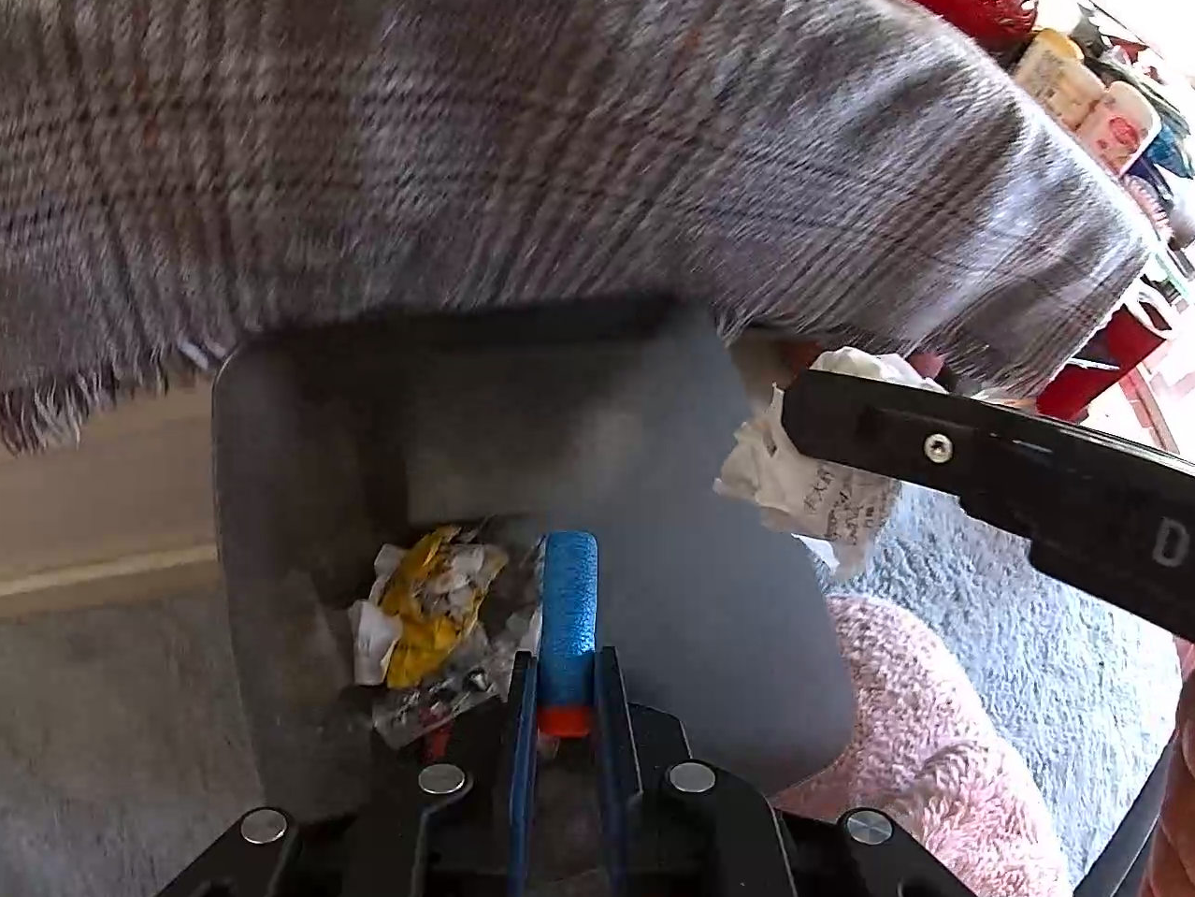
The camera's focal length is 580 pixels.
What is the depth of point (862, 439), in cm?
9.7
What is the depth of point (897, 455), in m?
0.09
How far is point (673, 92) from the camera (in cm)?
11.3
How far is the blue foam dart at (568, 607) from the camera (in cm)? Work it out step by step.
True span ≈ 4.2 cm
Endpoints: (563, 736), (571, 532)
Span in pixels = √((571 − 563)² + (736 − 532)²) = 204 px
Depth = focal length × true span ÷ span in pixels = 580 × 4.2 ÷ 204 = 11.9 cm
